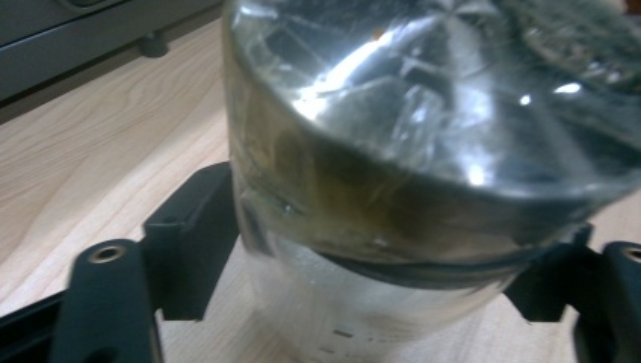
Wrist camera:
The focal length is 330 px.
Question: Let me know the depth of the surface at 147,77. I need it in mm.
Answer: Roughly 162 mm from the viewpoint.

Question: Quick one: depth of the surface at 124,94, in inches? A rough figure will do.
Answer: The depth is 6 in.

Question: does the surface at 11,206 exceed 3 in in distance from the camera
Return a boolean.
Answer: true

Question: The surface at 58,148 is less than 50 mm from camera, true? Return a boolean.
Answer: false

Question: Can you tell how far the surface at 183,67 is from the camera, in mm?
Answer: It's 170 mm away.

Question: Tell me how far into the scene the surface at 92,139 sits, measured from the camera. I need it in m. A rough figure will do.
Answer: About 0.14 m from the camera.

